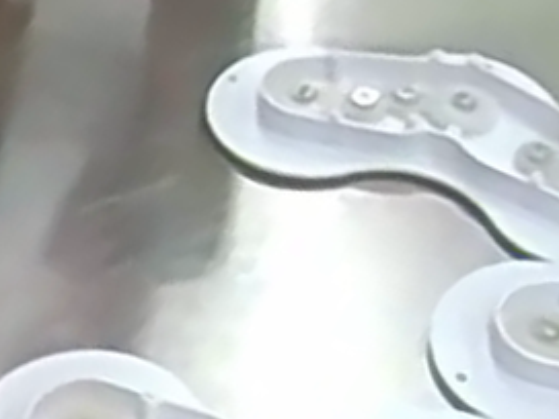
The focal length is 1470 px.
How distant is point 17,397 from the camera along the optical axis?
1.250 ft

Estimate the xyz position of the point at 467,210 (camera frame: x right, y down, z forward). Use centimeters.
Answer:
(5.6, 0.0, 44.1)

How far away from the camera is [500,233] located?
17.16 inches

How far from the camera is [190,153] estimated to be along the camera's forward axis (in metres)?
0.461

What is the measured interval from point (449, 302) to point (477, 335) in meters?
0.015

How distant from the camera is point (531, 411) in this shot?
1.269 ft

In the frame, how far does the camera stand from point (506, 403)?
0.389 metres

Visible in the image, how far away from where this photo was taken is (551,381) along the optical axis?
391 millimetres

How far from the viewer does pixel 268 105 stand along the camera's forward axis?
0.460 meters

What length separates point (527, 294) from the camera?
40.9cm

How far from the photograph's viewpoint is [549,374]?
39.2 cm

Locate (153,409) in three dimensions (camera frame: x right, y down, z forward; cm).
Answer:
(-3.2, 5.1, 37.4)

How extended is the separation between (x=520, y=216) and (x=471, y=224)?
1.5cm

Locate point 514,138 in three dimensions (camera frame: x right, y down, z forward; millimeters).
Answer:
(73, -22, 460)
